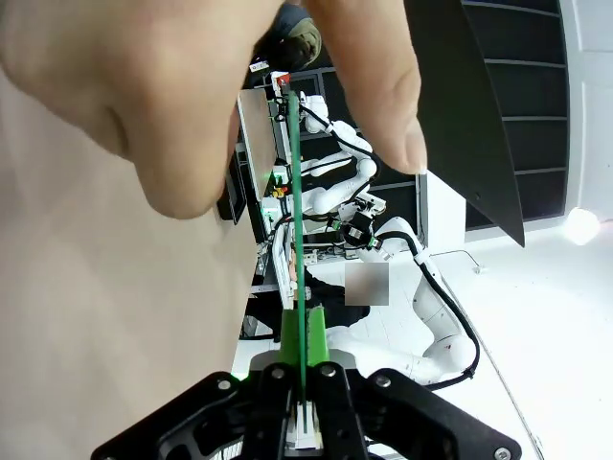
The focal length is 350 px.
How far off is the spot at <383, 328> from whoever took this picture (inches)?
about 148.1 inches
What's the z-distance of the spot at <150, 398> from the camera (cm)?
about 31.1 centimetres
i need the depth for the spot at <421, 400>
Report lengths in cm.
about 9.4 centimetres
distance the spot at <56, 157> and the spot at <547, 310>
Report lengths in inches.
about 172.0 inches
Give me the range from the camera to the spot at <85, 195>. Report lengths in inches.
about 10.3 inches
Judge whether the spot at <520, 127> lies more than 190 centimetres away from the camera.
yes
